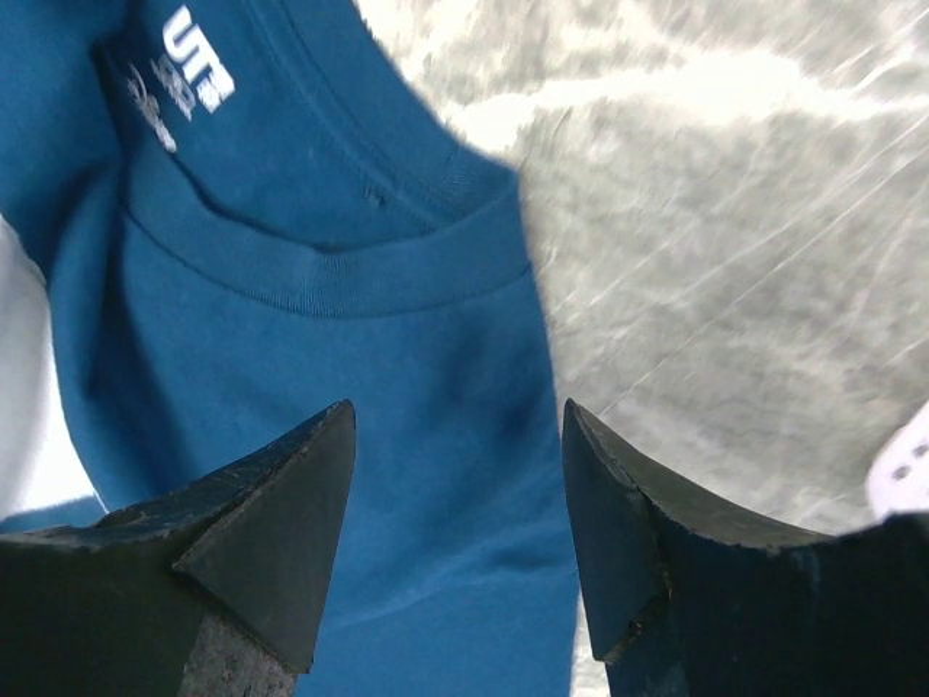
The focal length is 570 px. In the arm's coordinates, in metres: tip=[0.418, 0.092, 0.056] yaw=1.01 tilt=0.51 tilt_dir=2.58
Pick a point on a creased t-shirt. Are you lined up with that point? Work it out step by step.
Creased t-shirt: pixel (317, 250)
Going straight down, the gripper lands at: (461, 358)
Gap right in the image ≈ -0.043 m
Gap up in the image ≈ 0.035 m
Image right, in the arm's axes = (cos(yaw), sin(yaw)) = (cos(1.01), sin(1.01)) = (0.532, 0.847)
Image up, in the arm's axes = (-sin(yaw), cos(yaw)) = (-0.847, 0.532)
Move = gap right · image right + gap up · image up = -0.043 · (0.532, 0.847) + 0.035 · (-0.847, 0.532) = (-0.053, -0.018) m
New position = tip + move = (0.418, 0.092) + (-0.053, -0.018) = (0.365, 0.074) m
Length of the move = √((-0.053)² + (-0.018)²) = 0.056 m
Lined up (within 0.02 m)? 0.056 ≥ 0.02, so no
